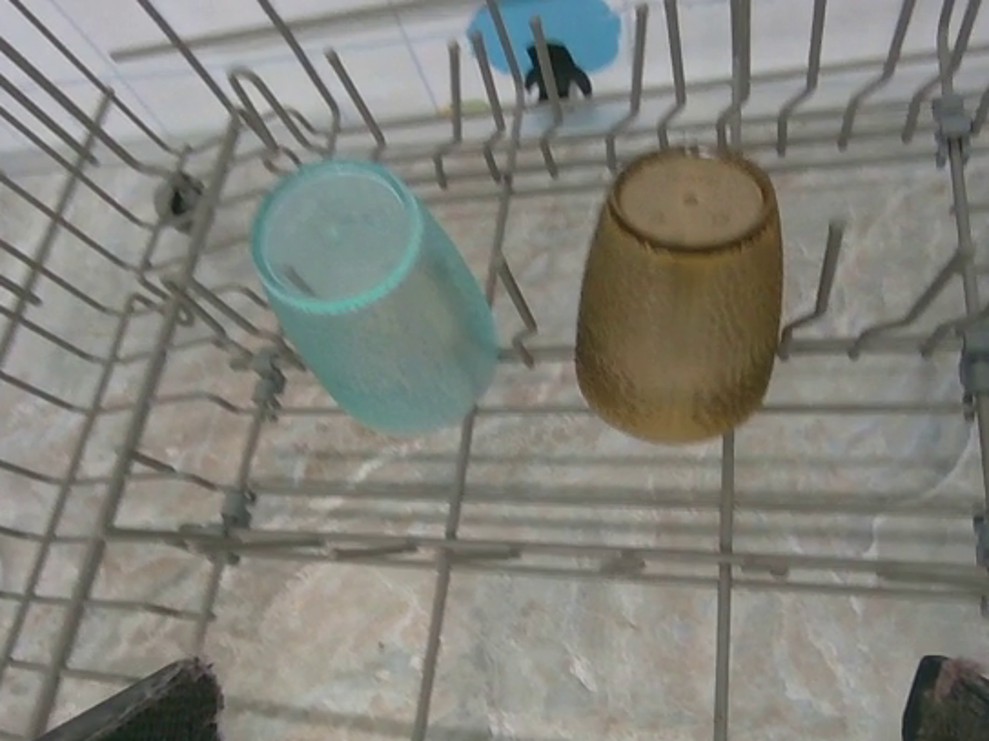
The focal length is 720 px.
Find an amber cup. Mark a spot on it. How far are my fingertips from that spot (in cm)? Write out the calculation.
Where the fingertips would meet: pixel (559, 698), depth ≈ 9.5 cm
Amber cup: pixel (685, 263), depth ≈ 20.0 cm
Forward = object depth − fingertip depth = 20.0 − 9.5 = 10.5 cm
Right of the fingertips ≈ 3.8 cm
Down from the fingertips ≈ -8.4 cm
Straight-line distance = √(forward² + right² + down²) = √(10.5² + 3.8² + (-8.4)²) = 14.0 cm
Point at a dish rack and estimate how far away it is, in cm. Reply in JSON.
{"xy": [93, 527], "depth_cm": 38.4}
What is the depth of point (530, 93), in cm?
43.8
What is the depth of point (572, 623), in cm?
29.8
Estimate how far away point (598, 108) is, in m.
0.416
